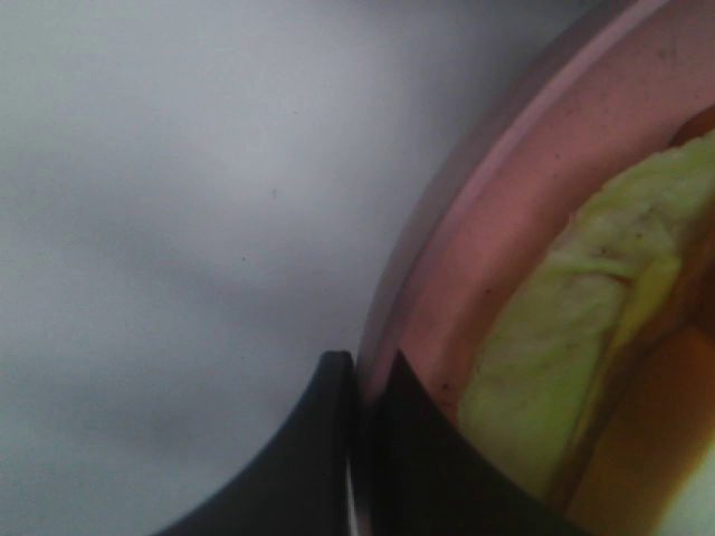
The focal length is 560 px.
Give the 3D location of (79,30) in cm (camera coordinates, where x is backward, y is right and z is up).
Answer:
(-17.4, -8.5, 6.7)

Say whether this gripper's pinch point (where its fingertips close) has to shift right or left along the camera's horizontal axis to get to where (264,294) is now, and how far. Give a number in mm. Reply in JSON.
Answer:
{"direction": "left", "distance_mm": 37}

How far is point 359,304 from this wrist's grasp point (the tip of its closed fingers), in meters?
0.115

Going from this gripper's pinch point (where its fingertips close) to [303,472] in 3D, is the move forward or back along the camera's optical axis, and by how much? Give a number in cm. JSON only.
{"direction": "back", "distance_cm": 4.8}

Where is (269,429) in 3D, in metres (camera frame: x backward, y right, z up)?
(-0.243, -0.038, -0.080)

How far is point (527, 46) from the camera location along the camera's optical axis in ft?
0.727

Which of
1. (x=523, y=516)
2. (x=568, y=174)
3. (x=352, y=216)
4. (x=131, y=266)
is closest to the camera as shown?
(x=523, y=516)

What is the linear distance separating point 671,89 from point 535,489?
93mm

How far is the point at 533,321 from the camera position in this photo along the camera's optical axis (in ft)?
0.399

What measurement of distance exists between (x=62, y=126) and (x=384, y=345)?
0.140 m

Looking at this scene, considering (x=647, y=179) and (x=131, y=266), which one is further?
(x=131, y=266)

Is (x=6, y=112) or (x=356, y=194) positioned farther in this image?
(x=356, y=194)

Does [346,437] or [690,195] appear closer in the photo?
[346,437]

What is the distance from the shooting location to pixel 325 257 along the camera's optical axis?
0.732ft

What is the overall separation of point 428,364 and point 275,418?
13.9 centimetres

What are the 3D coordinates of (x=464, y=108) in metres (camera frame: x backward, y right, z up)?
(-0.221, 0.042, 0.054)

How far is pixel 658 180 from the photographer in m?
0.117

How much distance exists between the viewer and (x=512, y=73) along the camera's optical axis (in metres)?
0.223

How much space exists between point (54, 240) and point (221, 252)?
0.055 metres

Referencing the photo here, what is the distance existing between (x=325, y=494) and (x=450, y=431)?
2.5 cm

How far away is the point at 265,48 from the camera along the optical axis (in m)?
0.191

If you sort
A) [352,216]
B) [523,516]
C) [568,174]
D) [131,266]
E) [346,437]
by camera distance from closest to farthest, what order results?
[523,516] < [346,437] < [568,174] < [131,266] < [352,216]

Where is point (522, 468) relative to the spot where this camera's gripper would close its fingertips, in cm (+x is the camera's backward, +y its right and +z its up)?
(-1.0, 3.8, -2.0)

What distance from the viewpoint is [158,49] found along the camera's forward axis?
0.182 metres

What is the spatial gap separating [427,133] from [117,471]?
0.183 metres

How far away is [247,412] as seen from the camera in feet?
0.775

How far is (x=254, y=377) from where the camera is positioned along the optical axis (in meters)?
0.231
